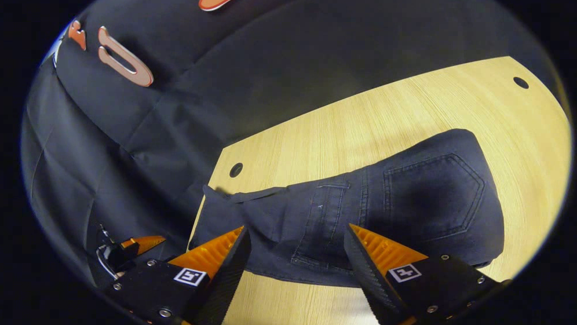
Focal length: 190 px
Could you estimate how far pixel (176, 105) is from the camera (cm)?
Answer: ~45.4cm
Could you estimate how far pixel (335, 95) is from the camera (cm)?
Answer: ~40.9cm
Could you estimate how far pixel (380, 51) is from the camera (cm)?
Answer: ~27.9cm
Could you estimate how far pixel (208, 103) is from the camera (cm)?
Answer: ~44.4cm
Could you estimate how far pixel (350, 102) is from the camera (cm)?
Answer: ~40.8cm
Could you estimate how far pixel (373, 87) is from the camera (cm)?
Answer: ~37.0cm
